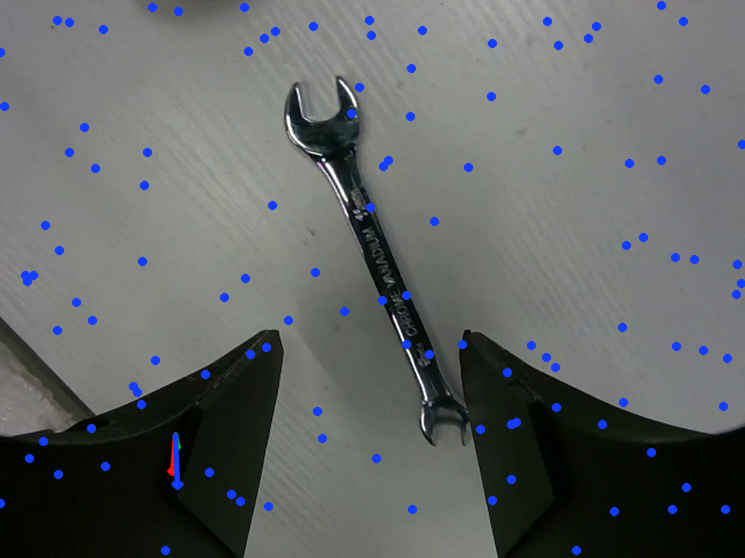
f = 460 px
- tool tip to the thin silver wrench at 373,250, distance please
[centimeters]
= 3.0
